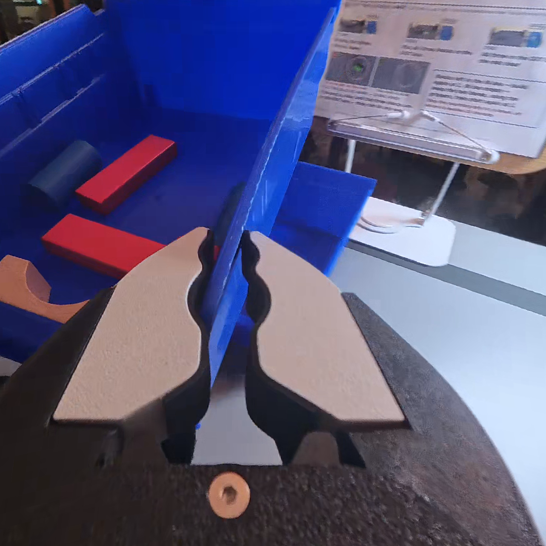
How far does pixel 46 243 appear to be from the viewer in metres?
0.21

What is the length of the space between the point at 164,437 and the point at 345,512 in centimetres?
3.8

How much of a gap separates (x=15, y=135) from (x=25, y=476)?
25.8 cm

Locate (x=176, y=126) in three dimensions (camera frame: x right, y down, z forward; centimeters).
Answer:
(-9.7, -14.6, 31.8)

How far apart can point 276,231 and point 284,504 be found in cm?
49.3

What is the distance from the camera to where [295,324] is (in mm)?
86

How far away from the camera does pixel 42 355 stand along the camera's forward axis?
2.77 inches

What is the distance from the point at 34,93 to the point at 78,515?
11.38 inches

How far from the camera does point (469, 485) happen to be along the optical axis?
6.1 centimetres

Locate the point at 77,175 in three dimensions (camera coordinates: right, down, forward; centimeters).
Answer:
(-15.4, -7.7, 24.4)

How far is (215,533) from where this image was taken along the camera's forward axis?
0.05 meters

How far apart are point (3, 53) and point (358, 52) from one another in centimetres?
42.2

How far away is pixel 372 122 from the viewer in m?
0.48

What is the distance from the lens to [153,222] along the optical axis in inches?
9.55

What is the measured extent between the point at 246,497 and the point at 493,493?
1.52 inches

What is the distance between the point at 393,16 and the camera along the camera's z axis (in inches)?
17.34

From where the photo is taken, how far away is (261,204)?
0.513 ft

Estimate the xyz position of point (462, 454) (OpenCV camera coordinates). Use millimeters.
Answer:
(31, 30, 65)
